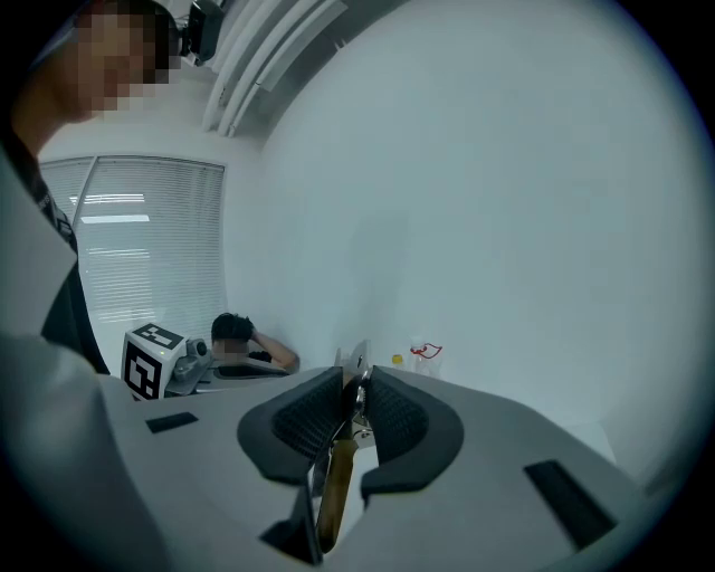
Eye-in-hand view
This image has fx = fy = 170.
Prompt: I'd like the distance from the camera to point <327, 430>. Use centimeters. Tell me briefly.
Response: Relative to the camera, point <327, 430> sits at a depth of 8 cm.

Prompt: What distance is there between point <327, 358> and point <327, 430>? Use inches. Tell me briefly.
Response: From point <327, 358> to point <327, 430> it is 23 in.

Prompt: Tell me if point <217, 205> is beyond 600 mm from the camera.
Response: Yes

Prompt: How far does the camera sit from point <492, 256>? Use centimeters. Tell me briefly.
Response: The distance from the camera to point <492, 256> is 30 cm.

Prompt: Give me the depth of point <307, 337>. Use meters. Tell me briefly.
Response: The depth of point <307, 337> is 0.69 m.

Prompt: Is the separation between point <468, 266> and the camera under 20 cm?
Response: No

